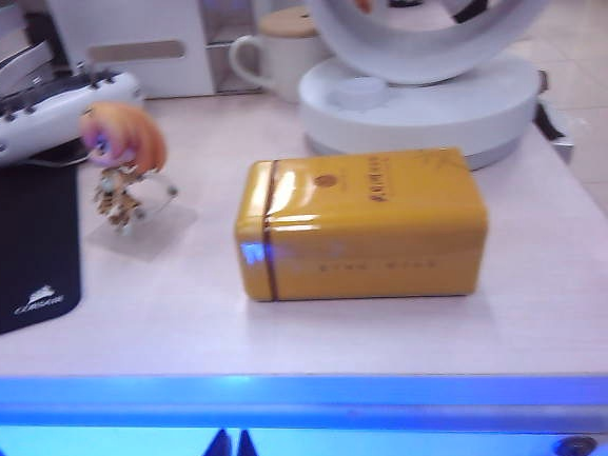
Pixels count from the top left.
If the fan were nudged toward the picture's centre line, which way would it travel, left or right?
left
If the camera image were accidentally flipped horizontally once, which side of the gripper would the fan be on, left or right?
left
